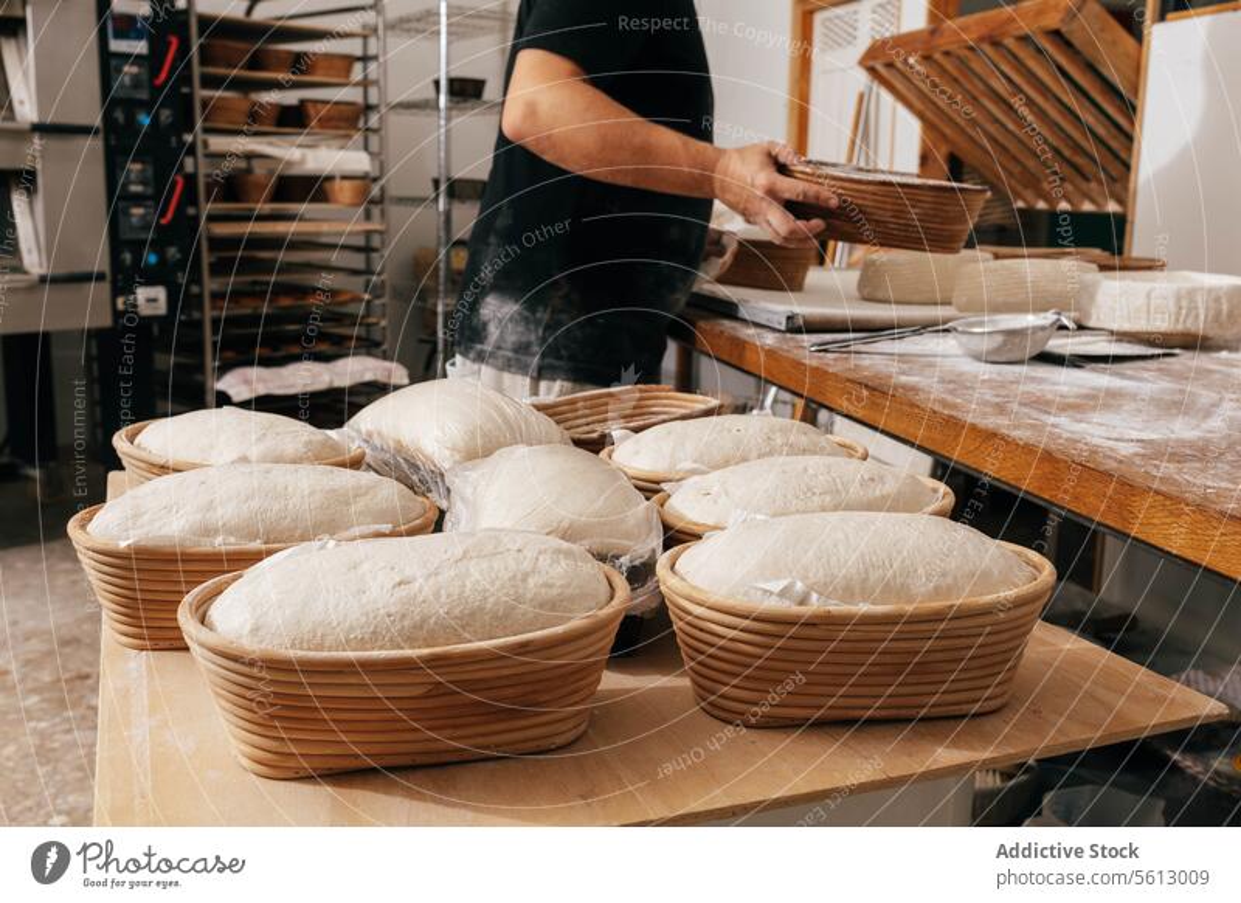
| range to the wicker proofing basket at (x=402, y=695) | 1.040 m. |
| nearer the camera, the spot at (x=1218, y=517) or the bread dough at (x=411, y=593) | The bread dough at (x=411, y=593). |
| the spot at (x=321, y=697) camera distance | 1.038 m. |
